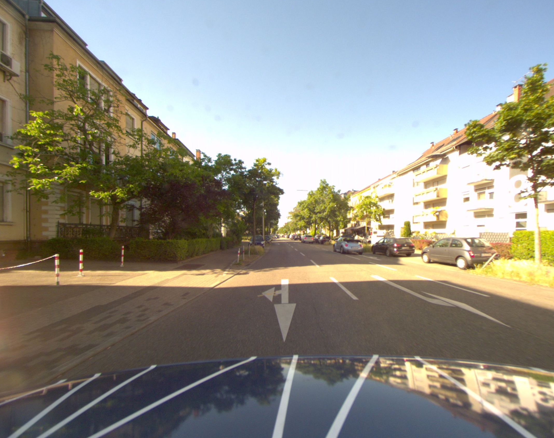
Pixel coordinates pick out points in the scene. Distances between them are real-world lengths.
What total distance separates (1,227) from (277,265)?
1266 cm

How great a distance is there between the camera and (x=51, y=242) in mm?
12312

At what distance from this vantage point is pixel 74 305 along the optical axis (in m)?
6.00

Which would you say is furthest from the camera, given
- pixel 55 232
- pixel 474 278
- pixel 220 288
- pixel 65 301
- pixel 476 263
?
pixel 55 232

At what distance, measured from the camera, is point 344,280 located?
8250mm

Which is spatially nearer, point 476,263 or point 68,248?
point 476,263

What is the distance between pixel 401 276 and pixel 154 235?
19.4 metres

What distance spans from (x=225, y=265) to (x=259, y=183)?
966 cm

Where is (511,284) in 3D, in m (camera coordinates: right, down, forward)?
(8.24, 2.27, 7.48)

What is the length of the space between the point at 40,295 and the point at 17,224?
8533 mm

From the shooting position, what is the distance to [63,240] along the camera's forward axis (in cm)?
1264

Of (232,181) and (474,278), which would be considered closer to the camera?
(474,278)

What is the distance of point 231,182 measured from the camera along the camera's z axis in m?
18.5

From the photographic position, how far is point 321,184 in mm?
38176

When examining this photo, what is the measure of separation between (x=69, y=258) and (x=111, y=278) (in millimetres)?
5162

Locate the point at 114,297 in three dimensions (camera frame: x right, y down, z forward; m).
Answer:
(-4.37, 2.16, 6.68)

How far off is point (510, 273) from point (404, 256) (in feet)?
31.7

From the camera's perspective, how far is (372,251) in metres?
19.2

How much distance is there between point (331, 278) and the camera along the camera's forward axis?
870 centimetres

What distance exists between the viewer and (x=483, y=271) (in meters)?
9.03

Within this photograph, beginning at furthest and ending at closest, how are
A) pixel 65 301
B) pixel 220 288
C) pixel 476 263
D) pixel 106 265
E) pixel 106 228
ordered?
pixel 106 228 → pixel 106 265 → pixel 476 263 → pixel 220 288 → pixel 65 301

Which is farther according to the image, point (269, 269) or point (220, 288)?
point (269, 269)

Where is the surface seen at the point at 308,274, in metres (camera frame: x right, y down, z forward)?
(1.35, 2.34, 9.71)
